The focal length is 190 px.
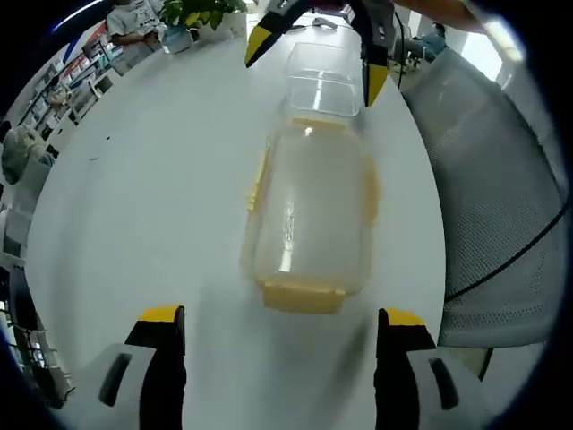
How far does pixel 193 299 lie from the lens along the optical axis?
144 mm

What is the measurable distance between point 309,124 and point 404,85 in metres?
0.272

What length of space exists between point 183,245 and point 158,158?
138 millimetres

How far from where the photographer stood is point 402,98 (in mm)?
252

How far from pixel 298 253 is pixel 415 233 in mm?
124

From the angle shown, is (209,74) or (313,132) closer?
(313,132)

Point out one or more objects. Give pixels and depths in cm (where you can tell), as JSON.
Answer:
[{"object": "round white table", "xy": [134, 206], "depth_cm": 18.0}, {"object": "clear plastic lid", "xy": [322, 79]}]

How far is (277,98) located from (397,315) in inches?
11.43

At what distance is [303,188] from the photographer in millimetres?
178

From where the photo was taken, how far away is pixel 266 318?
0.453 feet

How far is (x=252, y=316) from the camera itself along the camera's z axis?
0.139 metres

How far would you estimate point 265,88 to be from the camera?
25.0 centimetres

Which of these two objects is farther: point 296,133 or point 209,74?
point 209,74

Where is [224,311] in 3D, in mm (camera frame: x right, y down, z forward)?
(-50, 75, 140)

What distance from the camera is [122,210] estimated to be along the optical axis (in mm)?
179

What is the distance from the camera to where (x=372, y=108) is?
229 mm

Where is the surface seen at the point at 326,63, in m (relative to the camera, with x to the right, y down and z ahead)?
(0.092, -0.342, 0.295)

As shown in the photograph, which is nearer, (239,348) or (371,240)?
(239,348)
